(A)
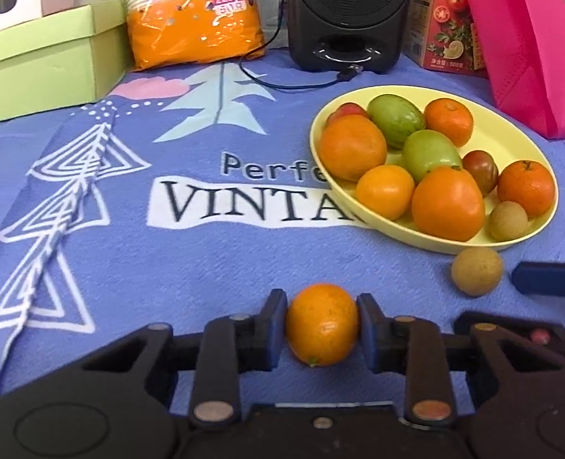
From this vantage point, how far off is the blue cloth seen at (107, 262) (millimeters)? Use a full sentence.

The distance from the camera to the blue cloth seen at (107, 262) comes out to 178 millimeters.

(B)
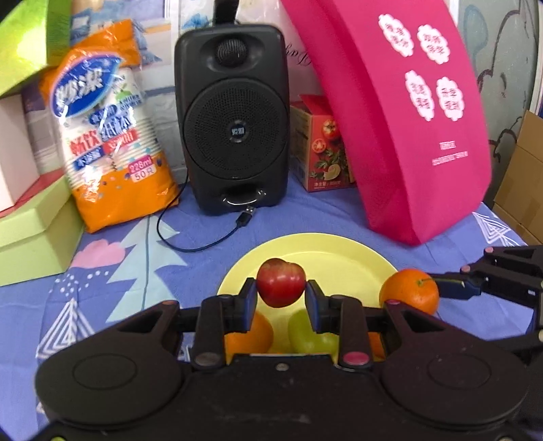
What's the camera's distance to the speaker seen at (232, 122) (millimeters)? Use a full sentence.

The distance between the lens and the speaker seen at (232, 122) is 254 millimeters.

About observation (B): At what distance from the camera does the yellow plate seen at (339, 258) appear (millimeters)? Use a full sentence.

The estimated depth of the yellow plate seen at (339, 258) from the camera is 269 millimeters.

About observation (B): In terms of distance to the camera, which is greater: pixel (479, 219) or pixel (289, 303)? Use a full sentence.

In terms of distance to the camera, between pixel (479, 219) and pixel (289, 303) the larger belongs to pixel (479, 219).

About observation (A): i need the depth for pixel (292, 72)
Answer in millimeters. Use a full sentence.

The estimated depth of pixel (292, 72) from the camera is 360 millimeters.

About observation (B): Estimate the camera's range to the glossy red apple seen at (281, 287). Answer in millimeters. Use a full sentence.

The picture puts the glossy red apple seen at (281, 287) at a depth of 142 millimeters.

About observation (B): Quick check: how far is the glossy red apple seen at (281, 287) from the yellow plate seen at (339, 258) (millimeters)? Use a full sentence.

The vector from the glossy red apple seen at (281, 287) to the yellow plate seen at (339, 258) has a length of 142 millimeters.

